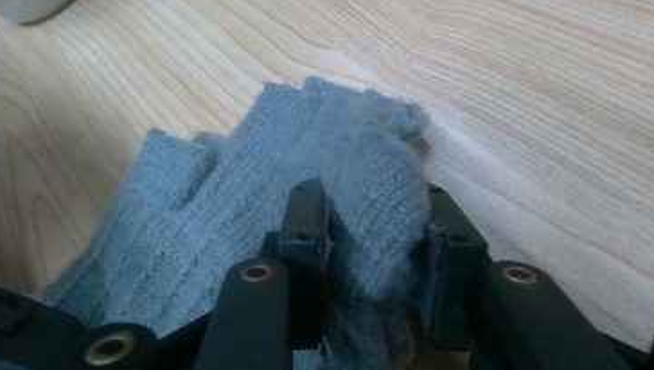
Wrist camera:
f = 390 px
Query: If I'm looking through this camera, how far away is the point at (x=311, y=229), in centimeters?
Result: 7.3 centimeters
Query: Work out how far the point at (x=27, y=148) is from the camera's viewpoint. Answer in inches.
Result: 7.2 inches
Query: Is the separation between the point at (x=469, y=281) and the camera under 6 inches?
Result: Yes
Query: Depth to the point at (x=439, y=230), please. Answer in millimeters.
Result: 72 millimeters
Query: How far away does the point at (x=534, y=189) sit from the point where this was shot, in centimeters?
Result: 10.9 centimeters
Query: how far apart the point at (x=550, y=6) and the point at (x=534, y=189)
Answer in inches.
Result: 2.8 inches
